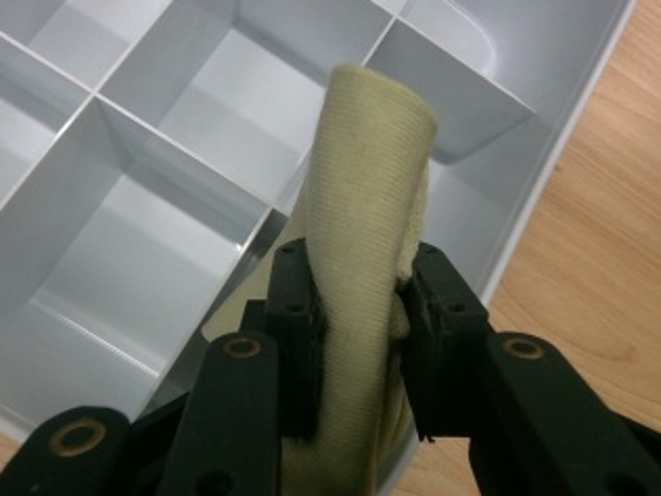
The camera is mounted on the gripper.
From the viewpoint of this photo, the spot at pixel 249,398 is 6.1 cm away.
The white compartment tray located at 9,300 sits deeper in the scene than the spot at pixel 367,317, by 6.9 cm.
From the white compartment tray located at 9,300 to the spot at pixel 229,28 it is 14.1 cm.
